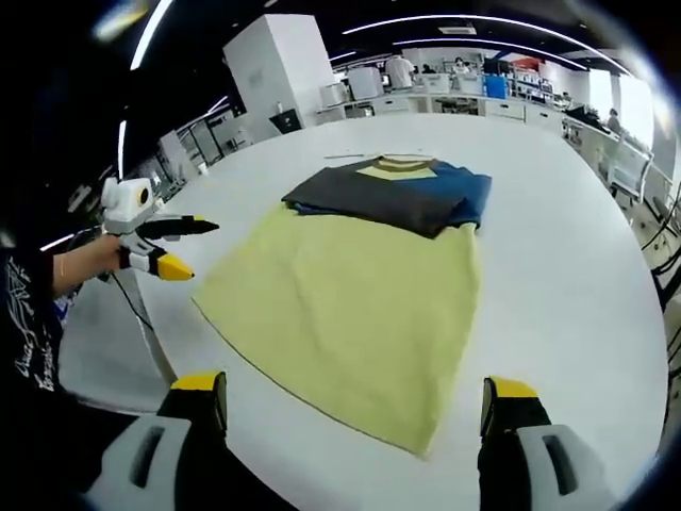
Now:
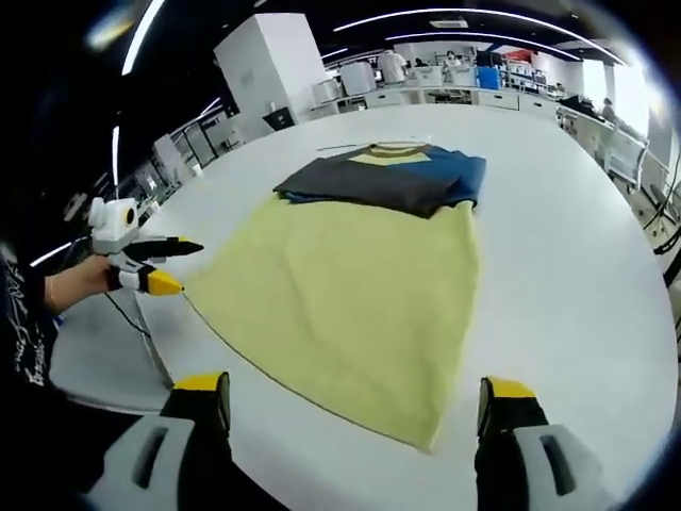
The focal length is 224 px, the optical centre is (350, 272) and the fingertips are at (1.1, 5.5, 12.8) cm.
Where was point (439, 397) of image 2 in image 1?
[436, 408]
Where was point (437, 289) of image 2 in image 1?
[438, 308]
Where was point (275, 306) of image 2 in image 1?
[282, 315]
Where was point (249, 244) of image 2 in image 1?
[256, 250]
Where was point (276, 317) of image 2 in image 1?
[283, 327]
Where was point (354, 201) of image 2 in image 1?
[361, 217]
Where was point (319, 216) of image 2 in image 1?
[327, 229]
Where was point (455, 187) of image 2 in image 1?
[461, 208]
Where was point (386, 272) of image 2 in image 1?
[391, 290]
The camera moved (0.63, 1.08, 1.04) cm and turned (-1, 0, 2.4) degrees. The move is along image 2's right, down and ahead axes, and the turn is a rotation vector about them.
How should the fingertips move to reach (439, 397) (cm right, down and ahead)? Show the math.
In image 1: (436, 408)
Lens distortion: too large to triangulate
Depth by eye ≈ 11.7 cm
Right of the camera ≈ 5.6 cm
Down from the camera ≈ 7.8 cm
Offset = (right, down, depth) − fingertips = (5.6, 7.8, 11.7) − (1.1, 5.5, 12.8) = (4.5, 2.3, -1.1) cm
If I closed now, would that point be between the fingertips? no
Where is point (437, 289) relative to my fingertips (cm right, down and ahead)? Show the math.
In image 1: (438, 308)
Lens distortion: too large to triangulate
Depth by eye ≈ 16.9 cm
Right of the camera ≈ 6.9 cm
Down from the camera ≈ 1.3 cm
Offset = (right, down, depth) − fingertips = (6.9, 1.3, 16.9) − (1.1, 5.5, 12.8) = (5.8, -4.2, 4.1) cm
If I closed now, would that point be between the fingertips? no
